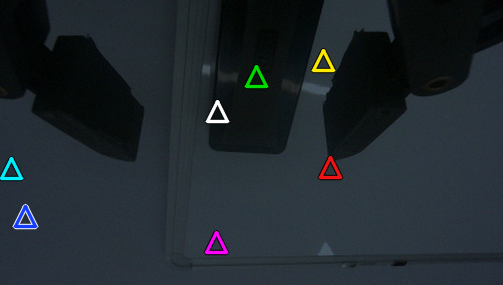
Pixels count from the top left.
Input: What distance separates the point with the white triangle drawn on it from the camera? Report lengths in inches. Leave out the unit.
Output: 5.7
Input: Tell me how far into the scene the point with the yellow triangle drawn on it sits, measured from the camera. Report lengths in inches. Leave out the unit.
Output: 6.7
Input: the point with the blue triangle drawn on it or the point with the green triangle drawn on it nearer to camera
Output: point with the green triangle drawn on it
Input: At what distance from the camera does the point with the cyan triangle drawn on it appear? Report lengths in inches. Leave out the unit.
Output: 7.2
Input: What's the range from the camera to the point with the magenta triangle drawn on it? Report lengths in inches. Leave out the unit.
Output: 9.6
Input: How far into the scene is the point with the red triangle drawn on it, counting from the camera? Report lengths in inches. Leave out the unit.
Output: 8.5
